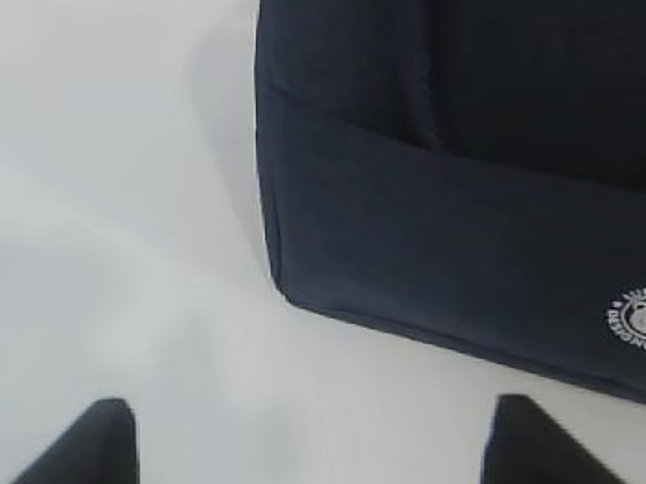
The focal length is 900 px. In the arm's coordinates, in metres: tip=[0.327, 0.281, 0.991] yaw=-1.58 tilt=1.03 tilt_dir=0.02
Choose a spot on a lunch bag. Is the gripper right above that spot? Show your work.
Lunch bag: at (567, 87)
Where the gripper would land: below the image
Offset right in the image ≈ 0.075 m
Offset up in the image ≈ 0.150 m
Image right, in the arm's axes = (cos(yaw), sin(yaw)) = (cos(-1.58), sin(-1.58)) = (-0.009, -1.000)
Image up, in the arm's axes = (-sin(yaw), cos(yaw)) = (1.000, -0.009)
Move = offset right * image right + offset up * image up = 0.075 * (-0.009, -1.000) + 0.150 * (1.000, -0.009) = (0.149, -0.076) m
Goal = tip + move = (0.327, 0.281) + (0.149, -0.076) = (0.476, 0.205) m
Length of the move = sqrt(0.149^2 + (-0.076)^2) = 0.167 m
Lined up (within 0.02 m)? 0.167 >= 0.02, so no
